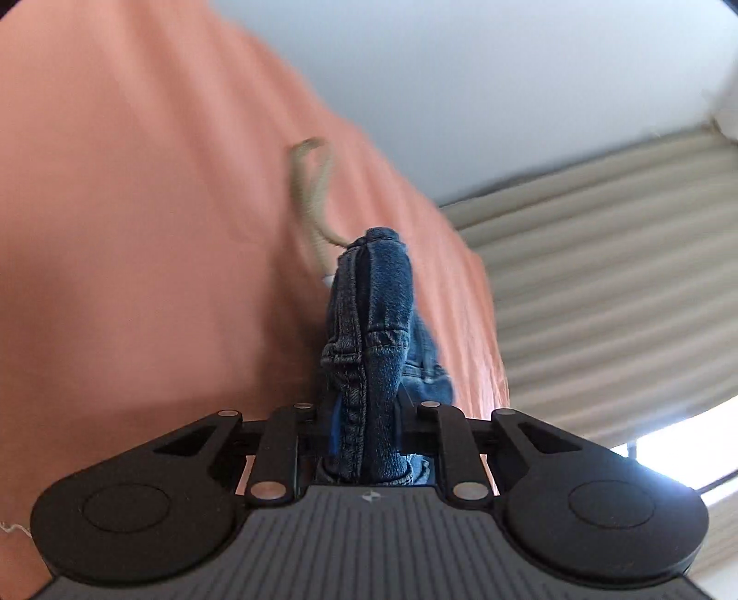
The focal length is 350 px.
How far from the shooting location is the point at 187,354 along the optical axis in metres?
0.109

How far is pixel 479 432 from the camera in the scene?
3.62 inches

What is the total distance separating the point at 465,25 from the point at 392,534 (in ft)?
2.997

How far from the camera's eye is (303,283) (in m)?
0.178

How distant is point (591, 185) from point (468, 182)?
63.5 cm

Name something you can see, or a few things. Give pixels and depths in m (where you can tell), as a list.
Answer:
- pants (373, 323): 0.119 m
- bright window (682, 443)
- white wall (461, 93): 0.853 m
- beige drawstring (313, 194): 0.197 m
- bedspread (138, 230): 0.096 m

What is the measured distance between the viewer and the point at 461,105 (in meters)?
0.918

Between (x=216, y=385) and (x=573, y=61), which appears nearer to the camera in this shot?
(x=216, y=385)

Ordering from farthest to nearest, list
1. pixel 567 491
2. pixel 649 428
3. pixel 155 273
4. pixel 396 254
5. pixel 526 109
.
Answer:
pixel 649 428 > pixel 526 109 > pixel 396 254 > pixel 155 273 > pixel 567 491

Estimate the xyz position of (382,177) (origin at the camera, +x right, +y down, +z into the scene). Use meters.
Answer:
(0.013, -0.127, 0.317)

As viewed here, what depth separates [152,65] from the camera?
9.7 cm

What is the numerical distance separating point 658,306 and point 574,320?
0.462 metres

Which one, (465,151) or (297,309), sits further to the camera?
(465,151)

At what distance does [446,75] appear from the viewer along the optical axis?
2.529ft

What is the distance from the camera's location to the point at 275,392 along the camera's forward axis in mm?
146

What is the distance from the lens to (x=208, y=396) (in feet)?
0.375

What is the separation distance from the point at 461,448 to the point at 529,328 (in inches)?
61.66

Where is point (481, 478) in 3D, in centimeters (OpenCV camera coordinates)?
(2.4, 3.6, 6.4)
